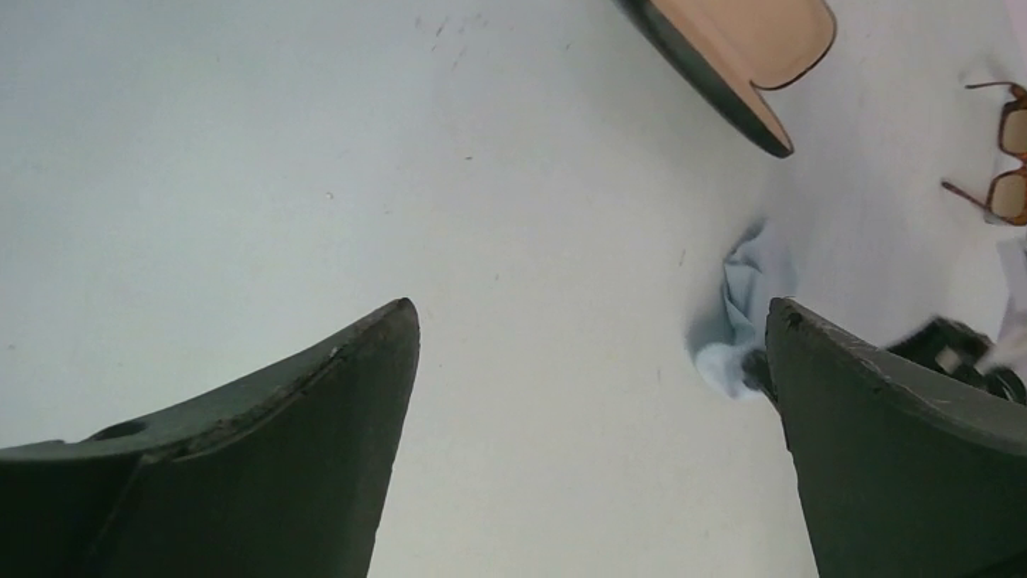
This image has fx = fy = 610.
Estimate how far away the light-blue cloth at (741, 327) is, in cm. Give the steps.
Real size ≈ 11.9 cm
Endpoints: (722, 392), (773, 225)
Apparent size = sqrt((773 - 722)^2 + (392 - 225)^2) = 175 px
Distance = focal length * real size / apparent size = 610 * 11.9 / 175 = 41.5 cm
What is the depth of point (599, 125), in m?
0.31
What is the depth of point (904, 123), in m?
0.54
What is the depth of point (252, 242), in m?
0.21
